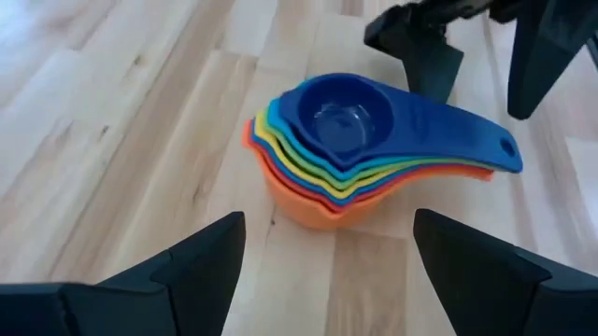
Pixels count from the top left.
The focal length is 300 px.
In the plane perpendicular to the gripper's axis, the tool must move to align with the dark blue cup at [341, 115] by 0.012 metres to the right and 0.026 metres up.
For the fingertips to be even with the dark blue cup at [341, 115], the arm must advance 0.073 metres.
